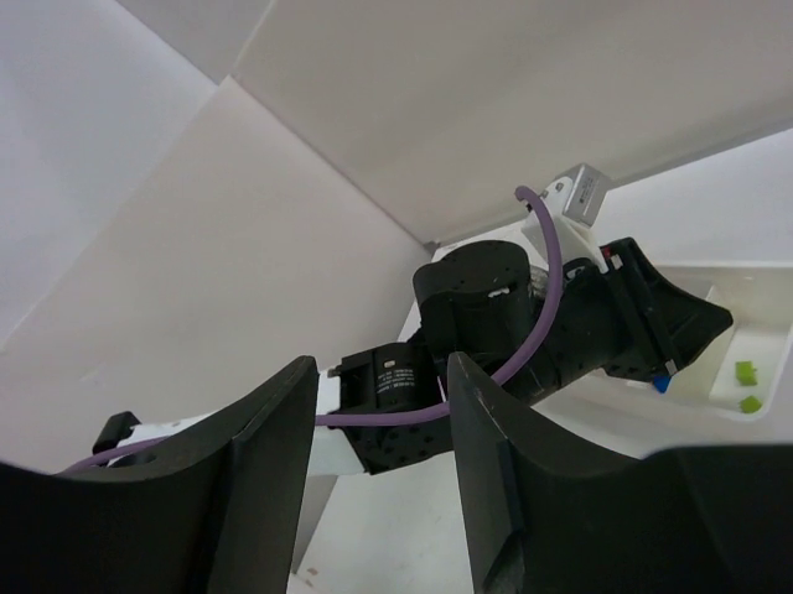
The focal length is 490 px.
### Forward gap along the gripper's pointing direction between gripper tips and the small yellow-green plastic cube @ column 745, row 370?
roughly 15.6 cm

### sideways offset the small yellow-green plastic cube @ column 745, row 370 vs gripper
32.7 cm right

